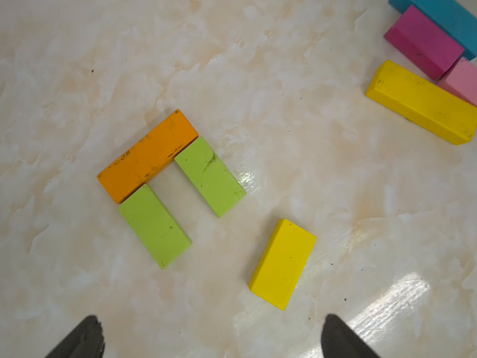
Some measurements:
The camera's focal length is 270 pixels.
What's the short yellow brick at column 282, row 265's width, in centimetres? The real-world width of the short yellow brick at column 282, row 265 is close to 3.3 cm.
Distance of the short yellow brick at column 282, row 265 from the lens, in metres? In camera coordinates, the short yellow brick at column 282, row 265 has a depth of 0.211 m.
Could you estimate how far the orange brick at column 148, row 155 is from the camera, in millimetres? The camera is separated from the orange brick at column 148, row 155 by 224 mm.
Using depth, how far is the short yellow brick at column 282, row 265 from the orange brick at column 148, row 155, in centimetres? In the real scene, the short yellow brick at column 282, row 265 and the orange brick at column 148, row 155 are separated by 13.6 cm, point to point.
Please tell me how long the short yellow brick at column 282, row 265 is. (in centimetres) Measured end to end, the short yellow brick at column 282, row 265 is approximately 6.0 cm.
